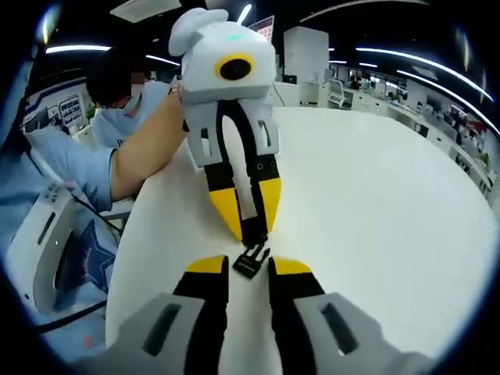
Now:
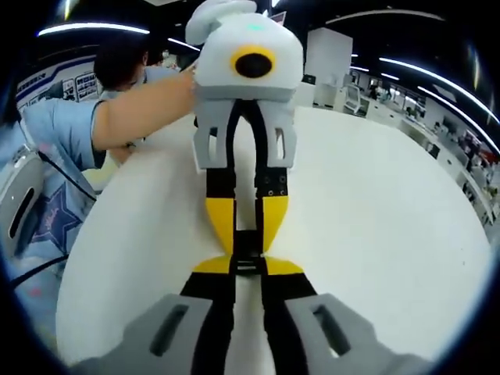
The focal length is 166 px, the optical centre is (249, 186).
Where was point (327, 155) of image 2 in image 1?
[345, 153]
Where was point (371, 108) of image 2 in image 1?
[355, 100]
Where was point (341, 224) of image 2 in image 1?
[378, 209]
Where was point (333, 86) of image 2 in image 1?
[315, 83]
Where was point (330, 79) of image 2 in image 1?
[311, 76]
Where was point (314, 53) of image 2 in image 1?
[292, 52]
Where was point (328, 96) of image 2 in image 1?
[311, 93]
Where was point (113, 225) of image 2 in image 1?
[165, 256]
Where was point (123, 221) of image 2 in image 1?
[177, 249]
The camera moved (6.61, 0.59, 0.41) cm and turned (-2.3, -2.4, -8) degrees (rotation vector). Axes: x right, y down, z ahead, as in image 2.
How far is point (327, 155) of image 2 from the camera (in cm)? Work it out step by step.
In image 1: (345, 153)
Lens distortion: too large to triangulate
Depth ≈ 25.2 cm
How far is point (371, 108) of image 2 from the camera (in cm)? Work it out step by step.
In image 1: (355, 100)
Lens distortion: too large to triangulate
Depth ≈ 196.3 cm
